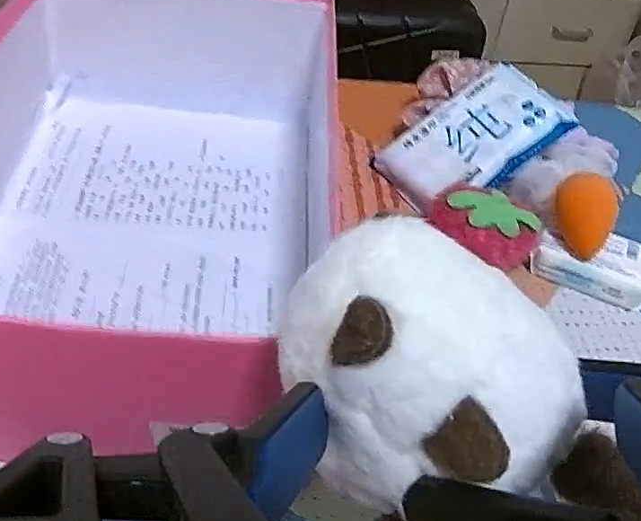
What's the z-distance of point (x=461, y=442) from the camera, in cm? around 14.2 cm
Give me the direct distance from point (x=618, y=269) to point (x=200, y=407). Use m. around 0.276 m
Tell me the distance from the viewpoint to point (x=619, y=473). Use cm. around 15.8 cm
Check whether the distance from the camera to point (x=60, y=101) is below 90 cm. yes
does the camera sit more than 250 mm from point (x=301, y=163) yes
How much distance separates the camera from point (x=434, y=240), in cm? around 16.3 cm
